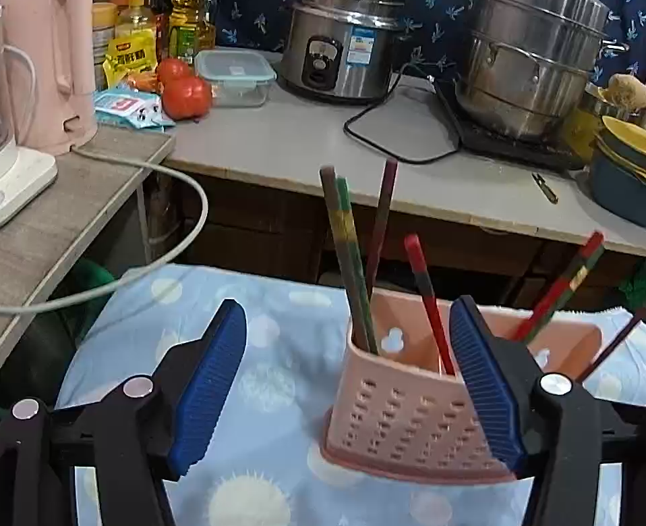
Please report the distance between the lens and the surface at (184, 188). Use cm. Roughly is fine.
75 centimetres.
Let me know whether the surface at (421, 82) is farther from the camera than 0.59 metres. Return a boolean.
True
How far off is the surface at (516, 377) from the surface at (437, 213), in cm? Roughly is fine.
52 centimetres.
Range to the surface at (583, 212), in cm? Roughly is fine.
64 centimetres.
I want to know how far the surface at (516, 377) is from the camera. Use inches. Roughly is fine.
3 inches.
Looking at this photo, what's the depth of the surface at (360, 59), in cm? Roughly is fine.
73 centimetres.
